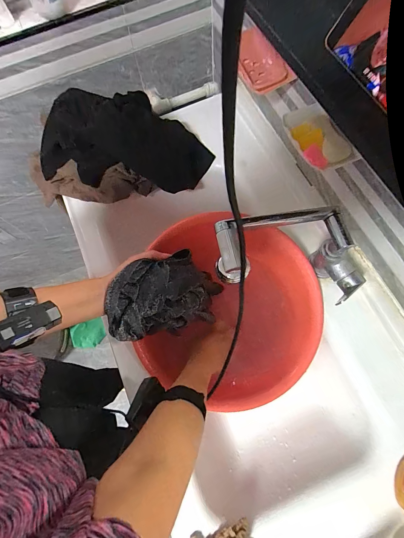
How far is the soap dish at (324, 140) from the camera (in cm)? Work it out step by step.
Endpoints: (294, 110), (339, 166)
Real size ≈ 11.6 cm
Size in the image = sqrt((339 - 294)^2 + (166 - 110)^2) = 72 px
Focal length ≈ 280 px
Depth = focal length * real size / size in the image = 280 * 11.6 / 72 = 45.1 cm
